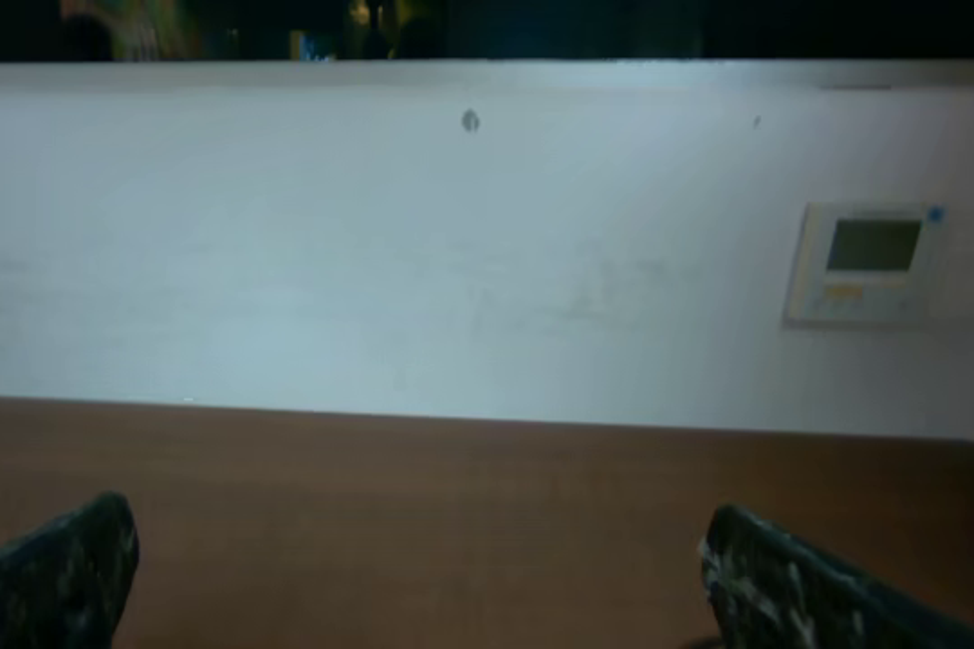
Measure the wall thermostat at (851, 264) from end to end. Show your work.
Real size ≈ 13.3 cm
Edges: (796, 264), (931, 264)
Size in pixels = 931 - 796 = 135 px
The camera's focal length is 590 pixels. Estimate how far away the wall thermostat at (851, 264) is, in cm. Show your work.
Distance = focal length · real size / size in pixels = 590 · 13.3 / 135 = 58.1 cm
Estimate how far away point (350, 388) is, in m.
0.698
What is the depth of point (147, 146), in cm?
62.5
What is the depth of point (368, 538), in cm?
50.3
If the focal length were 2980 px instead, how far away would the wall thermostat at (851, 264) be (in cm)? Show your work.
Distance = focal length · real size / size in pixels = 2980 · 13.3 / 135 = 293.6 cm
